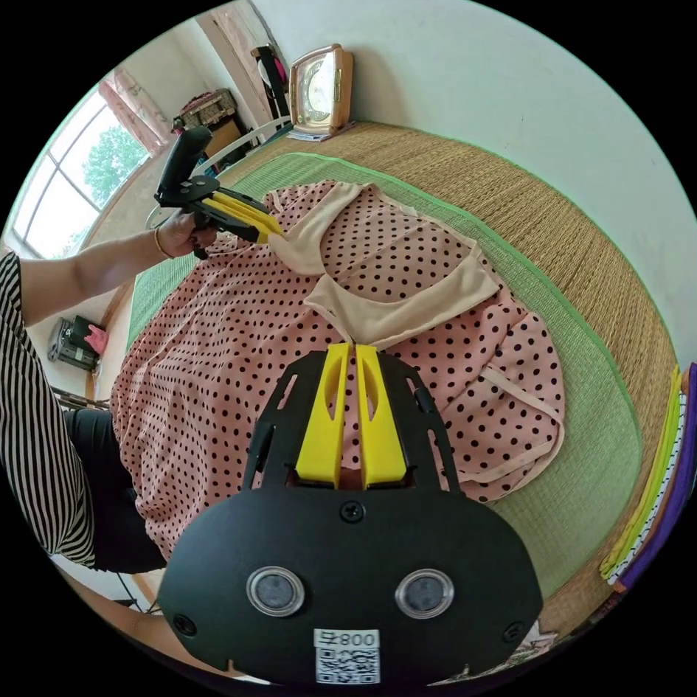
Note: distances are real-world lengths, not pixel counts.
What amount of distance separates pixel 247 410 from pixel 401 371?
19.1cm

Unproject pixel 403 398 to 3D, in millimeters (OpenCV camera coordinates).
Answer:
(23, 21, 84)

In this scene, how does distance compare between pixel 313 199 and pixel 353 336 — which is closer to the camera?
pixel 353 336

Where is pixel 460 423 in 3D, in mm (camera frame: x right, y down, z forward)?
(103, 69, 166)

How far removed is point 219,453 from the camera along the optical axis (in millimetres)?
203

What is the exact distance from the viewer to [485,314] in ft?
0.61

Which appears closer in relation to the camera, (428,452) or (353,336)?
(428,452)

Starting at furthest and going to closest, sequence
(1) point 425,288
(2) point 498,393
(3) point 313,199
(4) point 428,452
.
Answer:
(3) point 313,199 > (1) point 425,288 > (2) point 498,393 > (4) point 428,452

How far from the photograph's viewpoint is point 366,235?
10.69 inches

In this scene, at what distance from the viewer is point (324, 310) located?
0.740 ft

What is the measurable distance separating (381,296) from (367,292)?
18mm

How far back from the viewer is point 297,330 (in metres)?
0.24

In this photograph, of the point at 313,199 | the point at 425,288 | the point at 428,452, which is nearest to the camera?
the point at 428,452

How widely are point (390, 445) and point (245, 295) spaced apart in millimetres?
311

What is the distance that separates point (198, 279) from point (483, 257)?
489 mm

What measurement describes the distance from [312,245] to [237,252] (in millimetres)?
167

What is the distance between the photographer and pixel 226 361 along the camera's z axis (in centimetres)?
22.8

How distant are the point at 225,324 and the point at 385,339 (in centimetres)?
22.7

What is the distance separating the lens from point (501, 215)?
0.753 feet

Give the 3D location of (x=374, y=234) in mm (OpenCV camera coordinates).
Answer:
(36, -163, 269)

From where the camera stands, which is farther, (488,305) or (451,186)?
(451,186)

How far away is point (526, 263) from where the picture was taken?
0.647 ft

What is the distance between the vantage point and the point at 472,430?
16.2cm
